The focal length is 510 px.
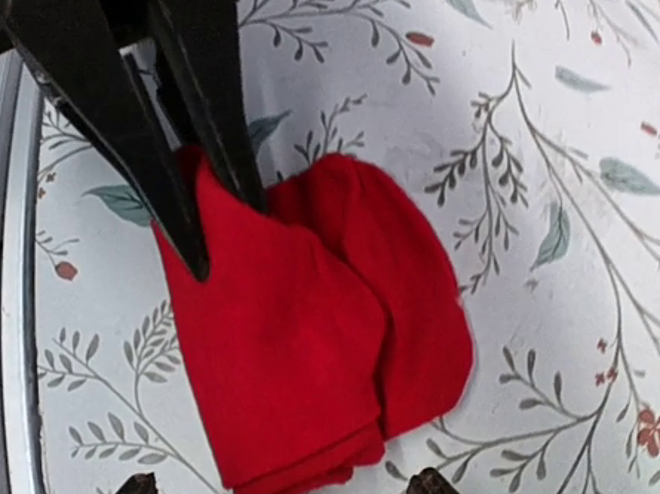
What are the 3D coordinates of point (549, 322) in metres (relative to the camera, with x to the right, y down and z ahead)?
(0.067, 0.023, 0.144)

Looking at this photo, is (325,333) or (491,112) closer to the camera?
(325,333)

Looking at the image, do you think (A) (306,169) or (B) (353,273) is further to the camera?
(A) (306,169)

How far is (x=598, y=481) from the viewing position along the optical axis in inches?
4.95

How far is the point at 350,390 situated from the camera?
111 millimetres

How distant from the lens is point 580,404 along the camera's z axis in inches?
5.30

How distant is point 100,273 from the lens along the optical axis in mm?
148

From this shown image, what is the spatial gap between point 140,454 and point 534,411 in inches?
4.46

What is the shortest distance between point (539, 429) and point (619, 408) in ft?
0.095

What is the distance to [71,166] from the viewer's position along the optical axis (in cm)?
16.3

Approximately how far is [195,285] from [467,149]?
103 millimetres

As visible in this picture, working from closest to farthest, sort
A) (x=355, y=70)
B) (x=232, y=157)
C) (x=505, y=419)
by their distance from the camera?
(x=232, y=157), (x=505, y=419), (x=355, y=70)

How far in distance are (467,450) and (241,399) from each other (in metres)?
0.067

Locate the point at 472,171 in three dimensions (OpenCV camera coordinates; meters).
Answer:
(0.048, -0.025, 0.164)

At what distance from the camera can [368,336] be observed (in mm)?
119

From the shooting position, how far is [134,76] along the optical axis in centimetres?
9.5

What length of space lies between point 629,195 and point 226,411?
0.502ft

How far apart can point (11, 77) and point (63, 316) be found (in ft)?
0.385

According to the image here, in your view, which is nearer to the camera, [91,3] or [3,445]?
[91,3]

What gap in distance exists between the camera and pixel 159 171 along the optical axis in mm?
103

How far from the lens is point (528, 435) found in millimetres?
132

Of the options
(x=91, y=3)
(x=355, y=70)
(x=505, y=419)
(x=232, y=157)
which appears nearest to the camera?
(x=91, y=3)

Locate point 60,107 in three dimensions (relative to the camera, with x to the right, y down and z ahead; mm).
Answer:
(-77, -41, 128)
